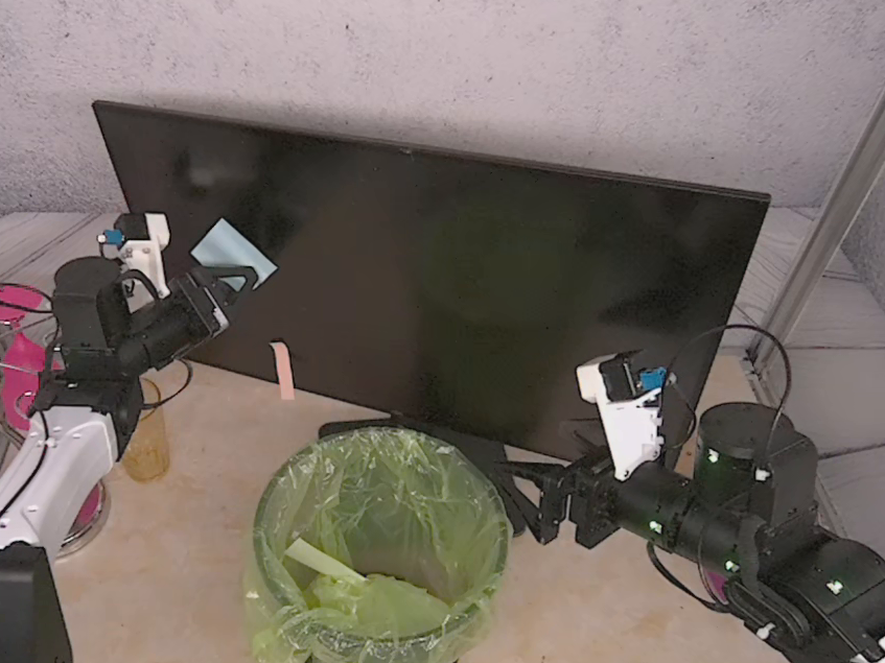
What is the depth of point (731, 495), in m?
0.51
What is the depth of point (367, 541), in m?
0.89
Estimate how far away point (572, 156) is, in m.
1.01
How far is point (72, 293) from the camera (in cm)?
67.0
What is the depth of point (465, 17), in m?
0.89
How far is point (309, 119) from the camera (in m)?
0.97
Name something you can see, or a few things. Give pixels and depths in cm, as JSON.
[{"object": "small pink strip note", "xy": [285, 376], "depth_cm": 93.1}]
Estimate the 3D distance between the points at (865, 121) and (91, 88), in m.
0.94
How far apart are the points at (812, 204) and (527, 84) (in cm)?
44.7
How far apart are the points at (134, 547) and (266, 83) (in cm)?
60.1
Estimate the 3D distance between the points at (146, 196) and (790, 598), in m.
0.70
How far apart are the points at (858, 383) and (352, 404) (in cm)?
70.2
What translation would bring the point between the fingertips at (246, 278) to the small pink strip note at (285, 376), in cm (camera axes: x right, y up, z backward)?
3.7, -10.2, -8.1
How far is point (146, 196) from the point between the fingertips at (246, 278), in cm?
13.7
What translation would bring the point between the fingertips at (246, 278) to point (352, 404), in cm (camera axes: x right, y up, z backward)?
11.6, -13.5, -10.5
